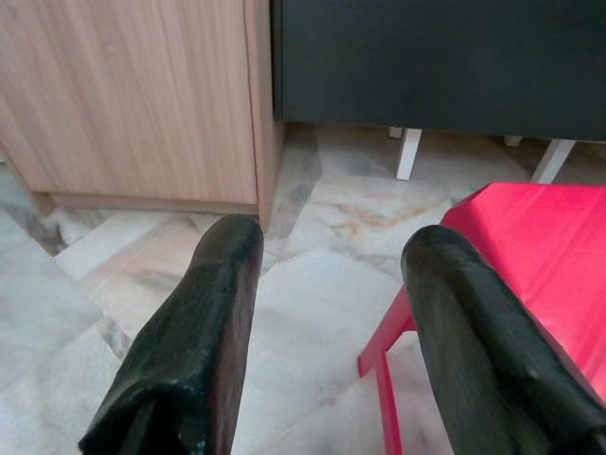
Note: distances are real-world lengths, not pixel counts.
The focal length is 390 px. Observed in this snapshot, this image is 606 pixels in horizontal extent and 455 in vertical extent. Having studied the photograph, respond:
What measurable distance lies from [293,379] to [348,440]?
135 mm

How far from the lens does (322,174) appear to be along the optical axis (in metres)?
1.130

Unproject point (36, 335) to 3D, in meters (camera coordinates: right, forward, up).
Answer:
(-0.515, 0.725, -0.203)

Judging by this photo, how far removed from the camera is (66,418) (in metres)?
0.627

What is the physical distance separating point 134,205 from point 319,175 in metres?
0.504

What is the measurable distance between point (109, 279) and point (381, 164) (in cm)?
80.2

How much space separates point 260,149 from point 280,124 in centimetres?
26.6

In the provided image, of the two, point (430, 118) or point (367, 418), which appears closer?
point (367, 418)

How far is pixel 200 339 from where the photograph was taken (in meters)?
0.058

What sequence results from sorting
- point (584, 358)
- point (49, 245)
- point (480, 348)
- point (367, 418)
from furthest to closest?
point (49, 245), point (367, 418), point (584, 358), point (480, 348)

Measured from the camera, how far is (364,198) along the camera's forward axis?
3.479 feet

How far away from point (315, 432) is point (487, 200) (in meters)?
0.467

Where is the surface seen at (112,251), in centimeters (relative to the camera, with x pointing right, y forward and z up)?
(-44.5, 87.5, -5.4)

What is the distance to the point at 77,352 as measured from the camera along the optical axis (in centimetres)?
70.5

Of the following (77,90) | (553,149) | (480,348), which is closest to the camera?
(480,348)

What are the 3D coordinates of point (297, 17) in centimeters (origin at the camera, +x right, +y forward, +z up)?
(-1.8, 75.6, 41.6)

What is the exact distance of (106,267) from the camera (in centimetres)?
84.2

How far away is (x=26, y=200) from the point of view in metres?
0.980

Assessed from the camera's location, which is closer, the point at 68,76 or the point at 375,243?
the point at 68,76

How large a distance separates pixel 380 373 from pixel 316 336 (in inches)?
6.95

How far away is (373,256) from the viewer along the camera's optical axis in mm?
908

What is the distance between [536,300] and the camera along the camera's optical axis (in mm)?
285

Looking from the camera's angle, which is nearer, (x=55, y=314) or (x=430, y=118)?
(x=55, y=314)
